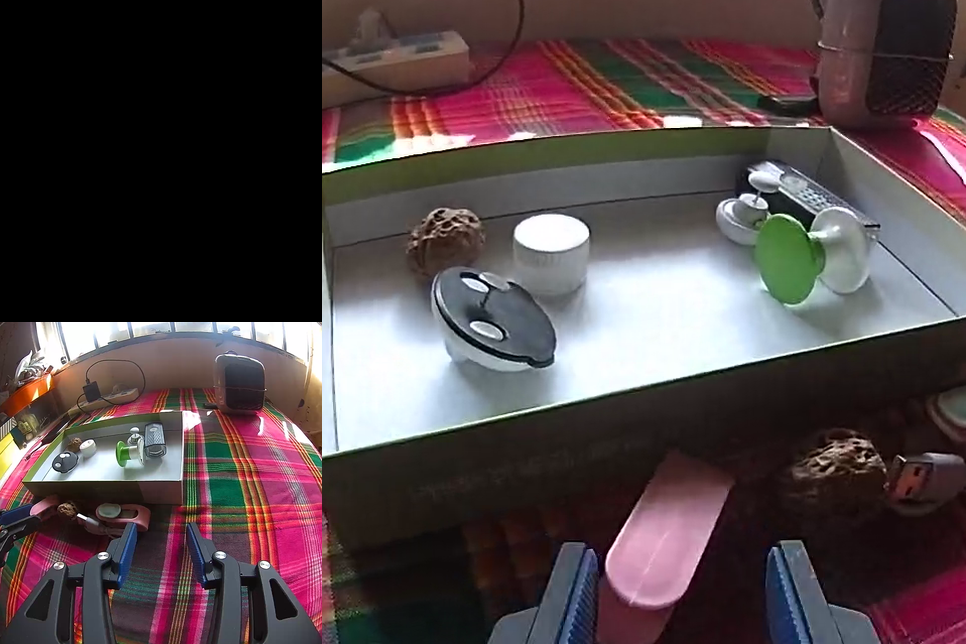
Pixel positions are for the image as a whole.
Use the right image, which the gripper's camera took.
The real width of the white cap at (552, 252) is roughly 3 cm.
Of the white cap at (552, 252) and the USB plug at (923, 474), the more distant from the viewpoint is the white cap.
Comparing the shallow open box at (520, 469) and the black round remote at (494, 322), the more distant object is the black round remote.
